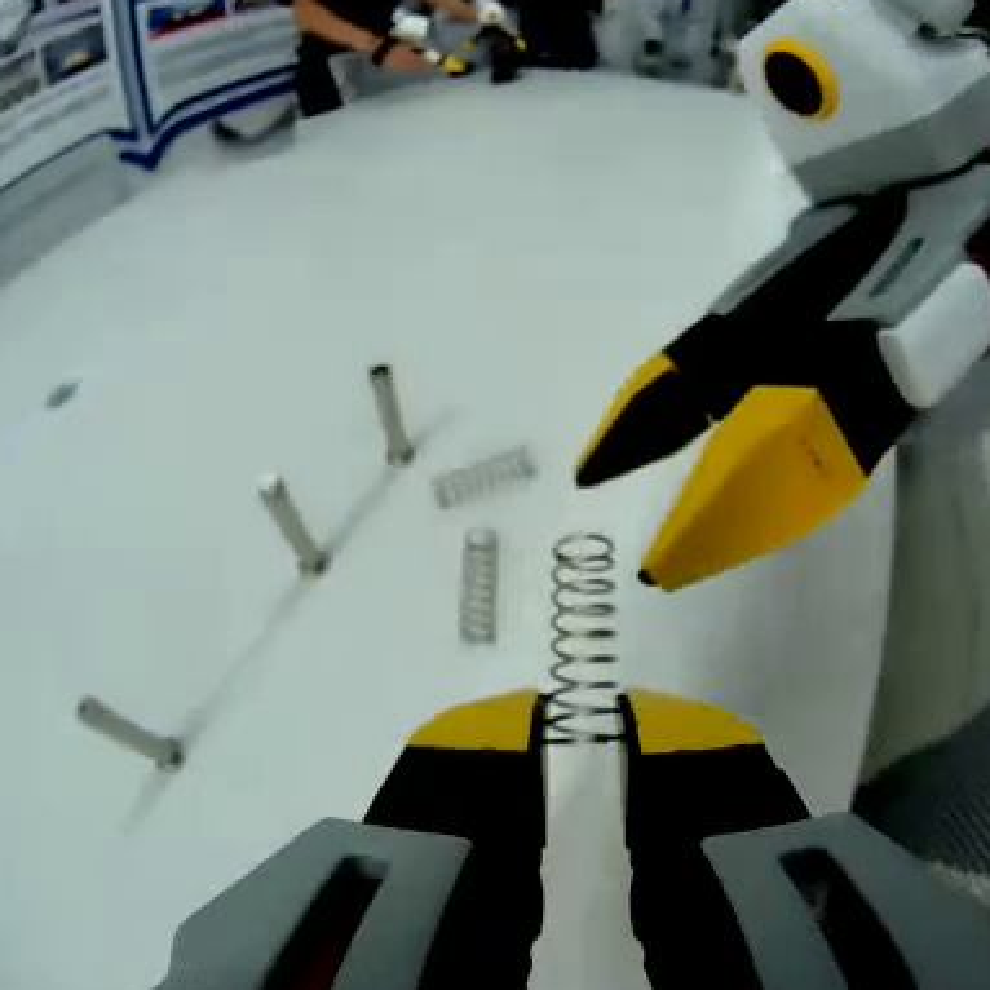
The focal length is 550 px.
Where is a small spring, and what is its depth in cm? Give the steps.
Location: (482, 476)
Edge pixels: (434, 494), (532, 460)
Size in pixels = √((532 - 434)² + (494 - 460)²) = 104 px
Real size ≈ 5.2 cm
Depth = focal length × real size / size in pixels = 550 × 5.2 / 104 = 27.5 cm
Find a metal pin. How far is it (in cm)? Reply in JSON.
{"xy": [275, 495], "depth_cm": 19.5}
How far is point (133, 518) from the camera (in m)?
0.244
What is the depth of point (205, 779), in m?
0.156
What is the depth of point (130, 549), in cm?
23.0
